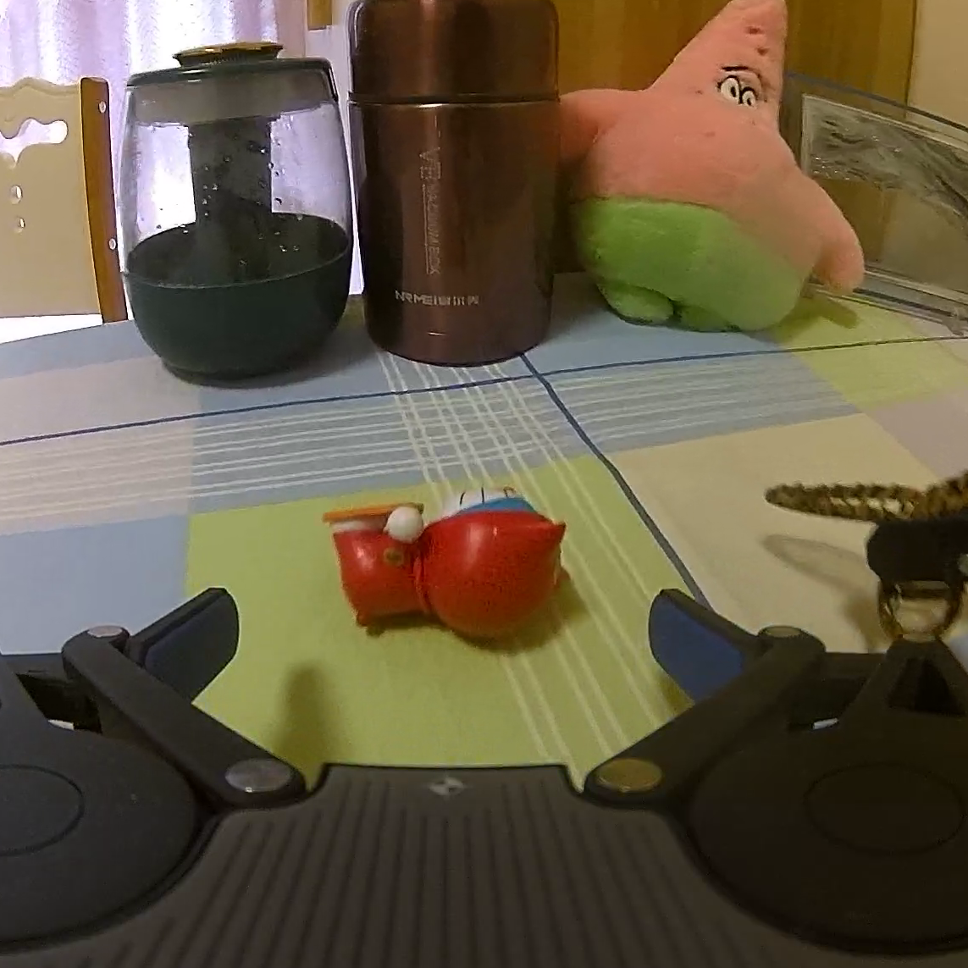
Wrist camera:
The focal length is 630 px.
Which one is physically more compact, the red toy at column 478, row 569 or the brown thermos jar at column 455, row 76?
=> red toy
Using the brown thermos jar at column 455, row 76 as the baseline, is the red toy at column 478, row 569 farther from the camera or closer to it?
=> closer
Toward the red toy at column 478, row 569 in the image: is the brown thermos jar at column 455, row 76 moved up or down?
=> down
